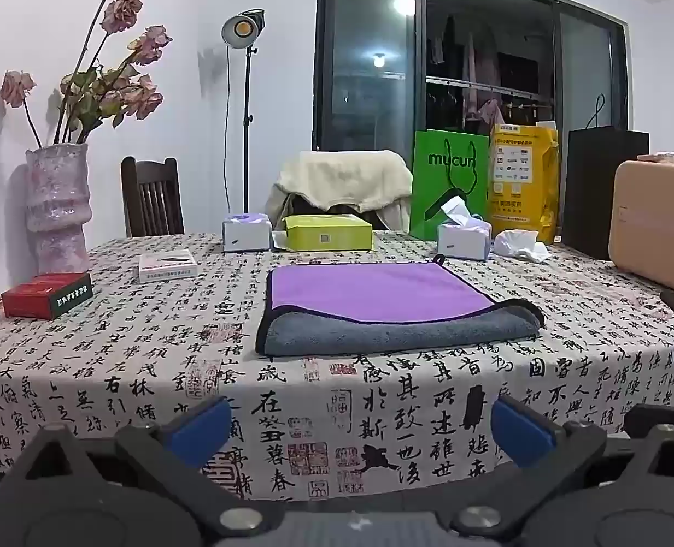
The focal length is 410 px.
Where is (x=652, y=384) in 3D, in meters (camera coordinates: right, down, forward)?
(0.372, 0.126, 0.362)

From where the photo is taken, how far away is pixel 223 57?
6.305ft

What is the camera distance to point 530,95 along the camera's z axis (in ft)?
10.071

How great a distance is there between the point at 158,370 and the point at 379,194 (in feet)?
5.157

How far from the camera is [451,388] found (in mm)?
334

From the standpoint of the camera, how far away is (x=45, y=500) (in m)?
0.050

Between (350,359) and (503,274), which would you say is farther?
(503,274)

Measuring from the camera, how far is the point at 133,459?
7.1cm

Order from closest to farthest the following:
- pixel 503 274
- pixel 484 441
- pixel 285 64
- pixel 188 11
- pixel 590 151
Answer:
pixel 484 441, pixel 503 274, pixel 590 151, pixel 188 11, pixel 285 64

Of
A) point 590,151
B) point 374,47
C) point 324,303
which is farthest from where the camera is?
point 374,47

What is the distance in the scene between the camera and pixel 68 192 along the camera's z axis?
0.598 m

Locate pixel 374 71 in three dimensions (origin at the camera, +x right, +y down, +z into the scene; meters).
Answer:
(0.220, -1.277, 2.346)

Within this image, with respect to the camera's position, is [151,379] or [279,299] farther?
[279,299]

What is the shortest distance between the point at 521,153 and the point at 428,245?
354 millimetres

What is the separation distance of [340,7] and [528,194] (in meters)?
1.993

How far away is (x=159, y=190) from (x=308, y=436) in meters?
1.267

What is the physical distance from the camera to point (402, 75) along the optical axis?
7.730 ft

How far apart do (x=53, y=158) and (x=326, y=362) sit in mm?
598

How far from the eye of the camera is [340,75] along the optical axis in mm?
2329

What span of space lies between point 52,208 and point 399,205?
1474 millimetres

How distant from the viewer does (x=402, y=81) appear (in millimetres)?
2369

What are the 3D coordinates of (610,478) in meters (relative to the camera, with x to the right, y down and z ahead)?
(0.062, 0.046, 0.068)

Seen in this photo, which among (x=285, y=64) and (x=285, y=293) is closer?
(x=285, y=293)
